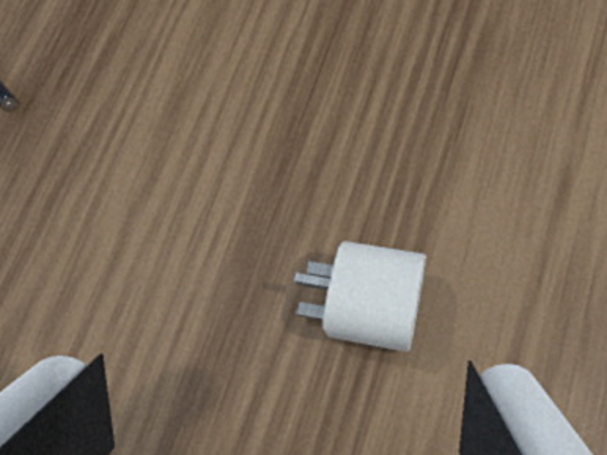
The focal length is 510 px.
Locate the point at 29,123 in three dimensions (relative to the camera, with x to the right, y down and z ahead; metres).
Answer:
(-0.171, -0.063, 0.352)

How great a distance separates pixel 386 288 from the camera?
0.225 m

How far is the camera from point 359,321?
224 mm

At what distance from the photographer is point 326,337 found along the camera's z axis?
0.855 feet

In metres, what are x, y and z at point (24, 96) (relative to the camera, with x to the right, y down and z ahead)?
(-0.178, -0.081, 0.361)

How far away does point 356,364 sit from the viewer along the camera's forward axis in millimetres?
252

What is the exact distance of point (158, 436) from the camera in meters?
0.259

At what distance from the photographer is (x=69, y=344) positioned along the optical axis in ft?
0.947

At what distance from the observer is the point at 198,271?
0.949ft

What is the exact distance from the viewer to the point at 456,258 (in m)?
0.262
